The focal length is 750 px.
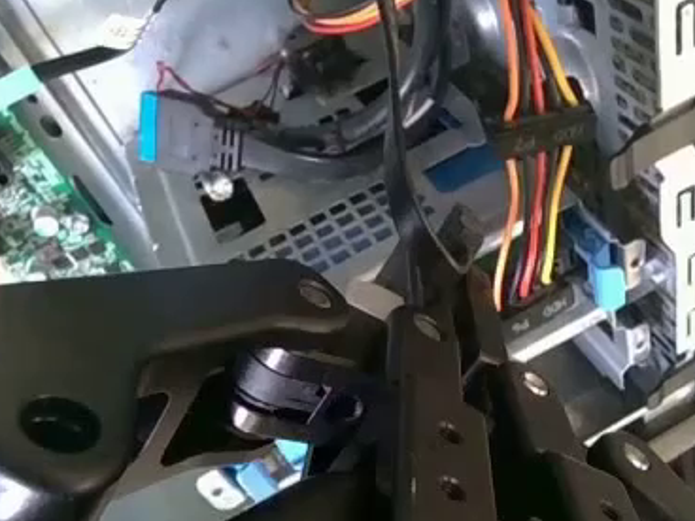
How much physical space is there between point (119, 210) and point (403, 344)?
220 millimetres

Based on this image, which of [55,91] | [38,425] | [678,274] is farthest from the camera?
[55,91]

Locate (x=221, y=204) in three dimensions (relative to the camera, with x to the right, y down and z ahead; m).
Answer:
(-0.039, -0.017, 0.242)

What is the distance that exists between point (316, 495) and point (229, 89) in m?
0.237

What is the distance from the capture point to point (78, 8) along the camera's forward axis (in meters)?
0.266

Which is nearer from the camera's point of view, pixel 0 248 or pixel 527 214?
pixel 527 214

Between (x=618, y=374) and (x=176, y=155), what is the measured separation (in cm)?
15.3

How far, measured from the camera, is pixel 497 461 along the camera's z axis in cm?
10.8

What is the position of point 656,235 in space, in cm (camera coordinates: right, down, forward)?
(7.7, -0.6, 18.2)

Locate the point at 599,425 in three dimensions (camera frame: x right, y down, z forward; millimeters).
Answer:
(80, 52, 229)

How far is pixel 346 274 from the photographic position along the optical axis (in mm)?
198

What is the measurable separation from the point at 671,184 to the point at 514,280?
0.140 feet

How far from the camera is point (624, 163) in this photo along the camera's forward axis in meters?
0.159

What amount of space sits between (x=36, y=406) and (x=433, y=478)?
1.62 inches

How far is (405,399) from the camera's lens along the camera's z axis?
0.096m

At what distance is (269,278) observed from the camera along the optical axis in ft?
0.370

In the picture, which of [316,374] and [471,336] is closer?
[316,374]

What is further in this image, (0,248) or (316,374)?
(0,248)

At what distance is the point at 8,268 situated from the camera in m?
0.292

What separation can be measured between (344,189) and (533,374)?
0.114 m

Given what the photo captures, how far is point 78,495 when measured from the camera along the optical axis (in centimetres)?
6.7

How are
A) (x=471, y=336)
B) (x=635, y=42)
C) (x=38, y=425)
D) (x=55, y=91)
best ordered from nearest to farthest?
1. (x=38, y=425)
2. (x=471, y=336)
3. (x=635, y=42)
4. (x=55, y=91)

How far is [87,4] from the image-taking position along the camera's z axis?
266 millimetres
